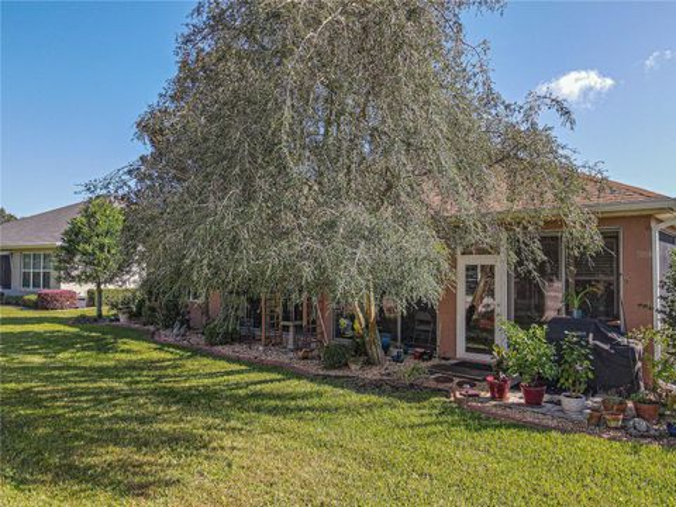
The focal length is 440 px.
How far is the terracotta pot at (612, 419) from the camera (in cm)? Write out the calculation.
Edges: (603, 417), (623, 417)
Physical size: about 26.4 cm
Size in pixels = 623 - 603 = 20 px
Distance from the camera = focal length * physical size / size in pixels = 440 * 26.4 / 20 = 580.8 cm
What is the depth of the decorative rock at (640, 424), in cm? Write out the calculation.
Edges: (630, 422), (650, 430)
Physical size: about 28.3 cm
Size in pixels = sqrt((650 - 630)^2 + (430 - 422)^2) = 22 px
Distance from the camera = focal length * physical size / size in pixels = 440 * 28.3 / 22 = 566.0 cm
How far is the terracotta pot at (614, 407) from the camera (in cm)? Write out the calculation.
Edges: (601, 404), (627, 407)
Physical size: about 34.6 cm
Size in pixels = sqrt((627 - 601)^2 + (407 - 404)^2) = 26 px
Distance from the camera = focal length * physical size / size in pixels = 440 * 34.6 / 26 = 585.5 cm
